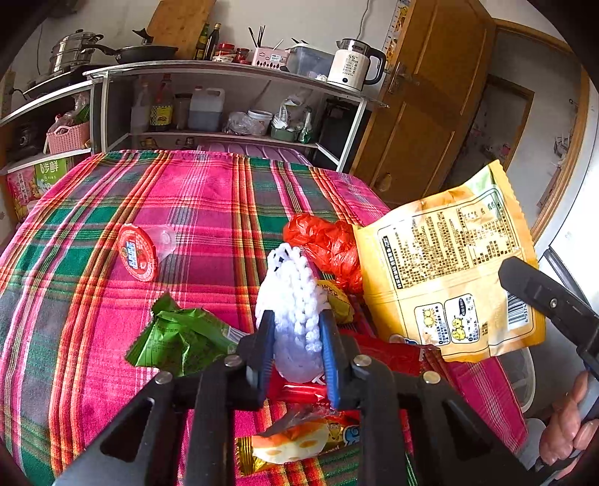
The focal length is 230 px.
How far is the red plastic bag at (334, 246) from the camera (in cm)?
20.0
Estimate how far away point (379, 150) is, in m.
1.02
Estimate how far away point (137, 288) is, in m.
0.15
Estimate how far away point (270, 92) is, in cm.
99.1
